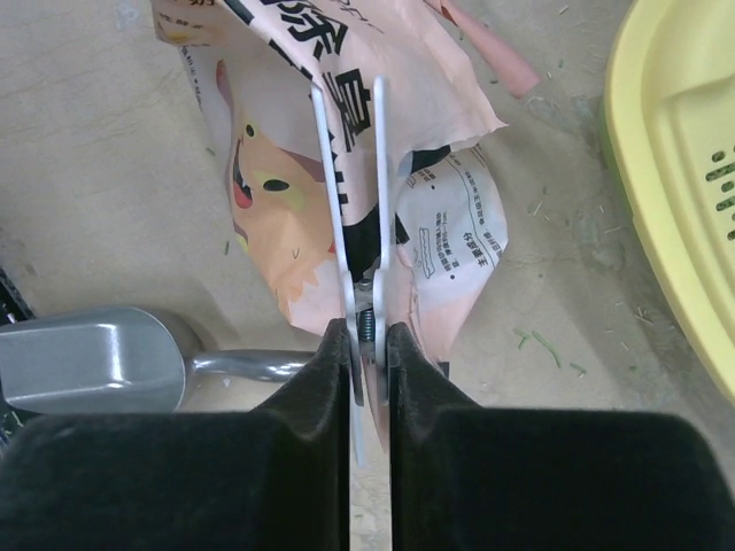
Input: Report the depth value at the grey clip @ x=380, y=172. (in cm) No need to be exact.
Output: 12 cm
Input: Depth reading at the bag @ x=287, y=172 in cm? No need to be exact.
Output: 18 cm
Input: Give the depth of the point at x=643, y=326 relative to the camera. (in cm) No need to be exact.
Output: 29 cm
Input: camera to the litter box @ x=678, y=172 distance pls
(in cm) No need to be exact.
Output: 19 cm
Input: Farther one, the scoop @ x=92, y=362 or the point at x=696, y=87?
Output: The scoop @ x=92, y=362
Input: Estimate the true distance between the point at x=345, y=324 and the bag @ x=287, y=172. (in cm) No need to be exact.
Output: 7 cm
